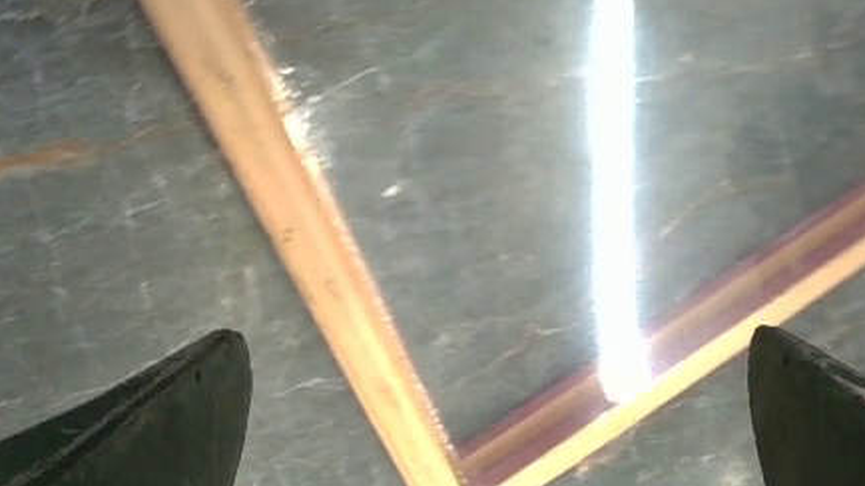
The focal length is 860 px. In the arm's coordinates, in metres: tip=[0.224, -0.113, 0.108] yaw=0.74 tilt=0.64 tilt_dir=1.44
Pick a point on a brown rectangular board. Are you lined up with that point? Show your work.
Brown rectangular board: at (477, 477)
Where the gripper would land if lowered vertically: (306, 153)
Gap right in the image ≈ 0.043 m
Gap up in the image ≈ -0.128 m
Image right, in the arm's axes = (cos(yaw), sin(yaw)) = (cos(0.74), sin(0.74)) = (0.738, 0.674)
Image up, in the arm's axes = (-sin(yaw), cos(yaw)) = (-0.674, 0.738)
Move = gap right * image right + gap up * image up = 0.043 * (0.738, 0.674) + (-0.128) * (-0.674, 0.738) = (0.118, -0.065) m
Target = tip + move = (0.224, -0.113) + (0.118, -0.065) = (0.342, -0.178) m
Distance to move = sqrt(0.118^2 + (-0.065)^2) = 0.135 m
Lined up (within 0.02 m)? 0.135 >= 0.02, so no
